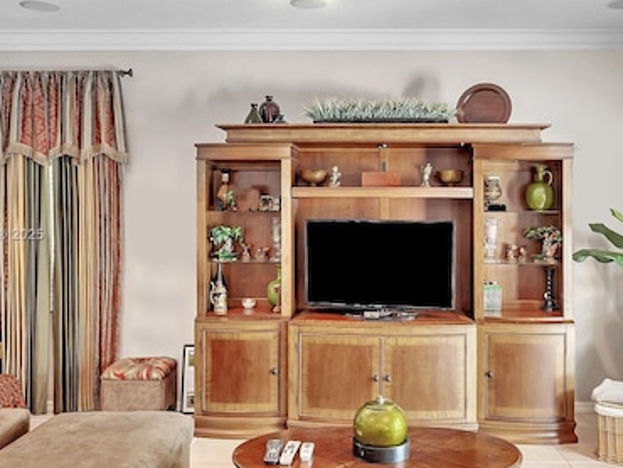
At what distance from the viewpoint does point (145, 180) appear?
5.33 meters

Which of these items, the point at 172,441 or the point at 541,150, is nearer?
the point at 172,441

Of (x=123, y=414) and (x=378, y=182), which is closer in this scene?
(x=123, y=414)

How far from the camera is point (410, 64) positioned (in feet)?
16.7

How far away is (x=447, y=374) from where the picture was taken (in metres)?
4.52

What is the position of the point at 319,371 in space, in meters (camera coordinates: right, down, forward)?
(0.06, 0.91, 4.66)

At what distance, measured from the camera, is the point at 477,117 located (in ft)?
15.6

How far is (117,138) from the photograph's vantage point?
17.1 feet

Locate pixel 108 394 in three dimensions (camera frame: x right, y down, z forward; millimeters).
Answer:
(-1390, 1110, 4961)

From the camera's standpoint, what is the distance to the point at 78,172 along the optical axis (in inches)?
206

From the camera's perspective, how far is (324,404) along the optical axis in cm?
465

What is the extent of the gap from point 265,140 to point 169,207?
101cm

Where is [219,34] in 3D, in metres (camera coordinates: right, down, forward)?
(-0.65, -1.44, 5.13)

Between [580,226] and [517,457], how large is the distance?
2556 mm

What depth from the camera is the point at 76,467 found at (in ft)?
9.63

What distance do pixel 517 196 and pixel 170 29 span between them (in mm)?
2769

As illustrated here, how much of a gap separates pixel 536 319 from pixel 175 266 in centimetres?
264

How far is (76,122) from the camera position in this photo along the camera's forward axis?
522 cm

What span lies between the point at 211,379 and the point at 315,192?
145 centimetres

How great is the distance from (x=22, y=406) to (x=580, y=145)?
14.4 feet

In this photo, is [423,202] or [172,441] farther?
[423,202]
